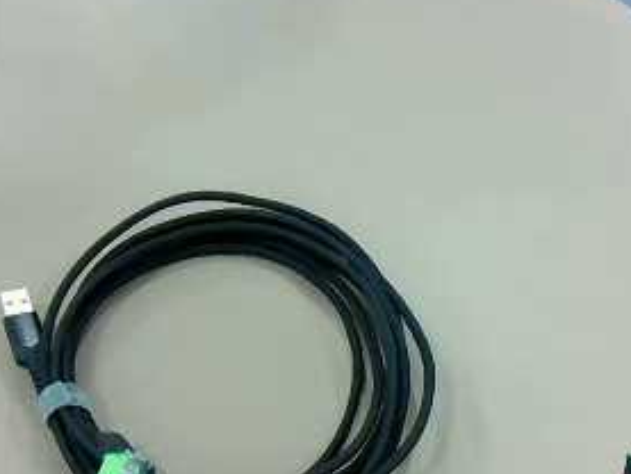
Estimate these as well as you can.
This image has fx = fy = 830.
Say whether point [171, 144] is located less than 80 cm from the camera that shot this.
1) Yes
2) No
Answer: 1)
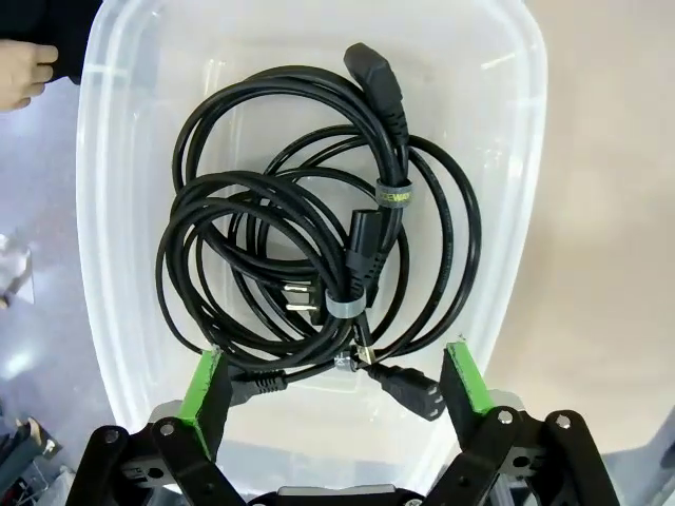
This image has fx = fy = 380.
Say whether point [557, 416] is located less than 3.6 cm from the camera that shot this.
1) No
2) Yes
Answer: 1)
